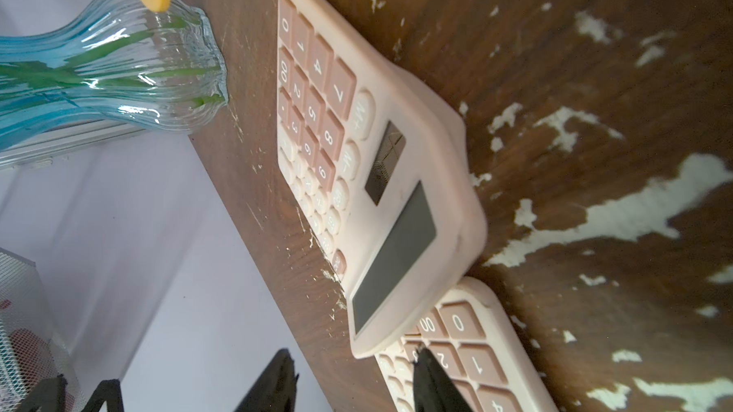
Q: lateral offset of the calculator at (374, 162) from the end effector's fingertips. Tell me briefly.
It comes to 0.8 centimetres to the right.

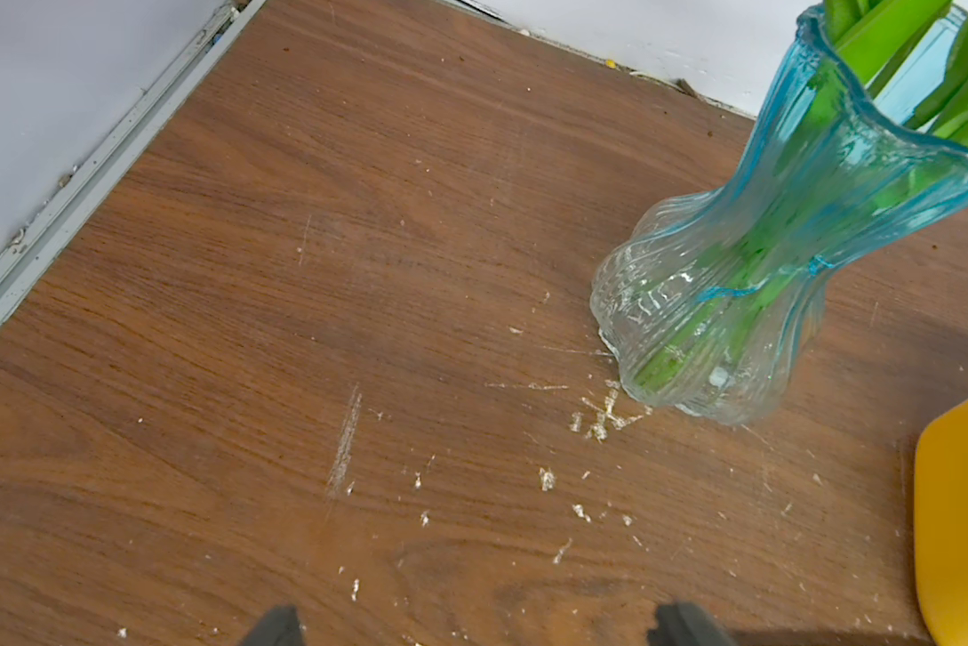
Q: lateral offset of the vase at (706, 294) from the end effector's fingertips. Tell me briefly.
It comes to 10.9 centimetres to the right.

